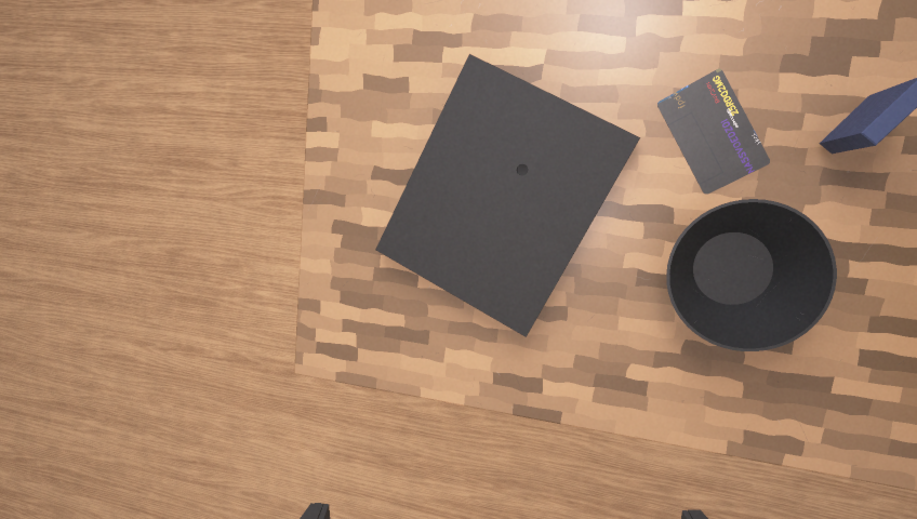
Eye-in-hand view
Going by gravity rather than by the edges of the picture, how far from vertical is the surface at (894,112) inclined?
89 degrees
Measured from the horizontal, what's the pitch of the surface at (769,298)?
59 degrees
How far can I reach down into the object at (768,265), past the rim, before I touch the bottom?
4.5 centimeters
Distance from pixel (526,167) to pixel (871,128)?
23.4 centimeters
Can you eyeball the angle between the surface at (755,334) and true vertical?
28 degrees
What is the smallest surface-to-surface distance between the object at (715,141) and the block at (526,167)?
2.6 centimeters
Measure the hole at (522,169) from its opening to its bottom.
0.4 centimeters
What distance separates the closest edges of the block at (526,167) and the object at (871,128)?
13.3 centimeters
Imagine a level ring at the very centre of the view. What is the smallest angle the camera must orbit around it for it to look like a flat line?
75 degrees
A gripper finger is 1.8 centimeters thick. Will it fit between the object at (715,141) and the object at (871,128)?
yes
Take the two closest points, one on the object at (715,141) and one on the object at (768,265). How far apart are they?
2.8 centimeters
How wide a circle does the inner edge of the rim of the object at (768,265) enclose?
10.9 centimeters
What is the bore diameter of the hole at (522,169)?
1.0 centimeters
